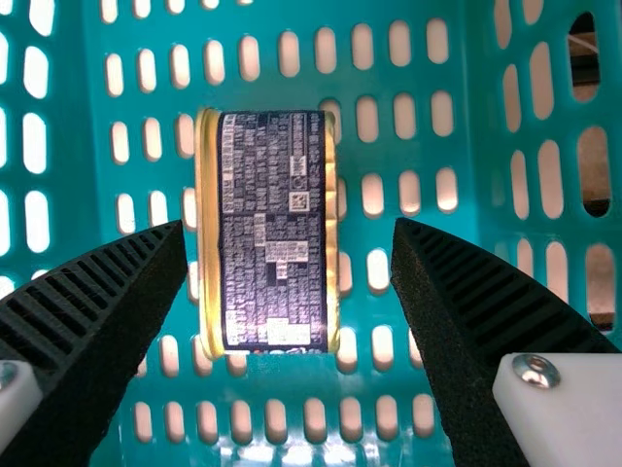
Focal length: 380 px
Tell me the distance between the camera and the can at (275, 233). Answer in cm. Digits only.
13.7
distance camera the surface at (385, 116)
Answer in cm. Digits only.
18.7
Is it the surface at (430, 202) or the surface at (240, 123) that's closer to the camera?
surface at (240, 123)
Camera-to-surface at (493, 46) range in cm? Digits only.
16.1
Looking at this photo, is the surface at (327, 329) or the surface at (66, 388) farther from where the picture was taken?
surface at (327, 329)
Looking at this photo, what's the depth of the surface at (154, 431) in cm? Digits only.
20.0
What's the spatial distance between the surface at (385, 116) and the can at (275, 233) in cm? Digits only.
9.1
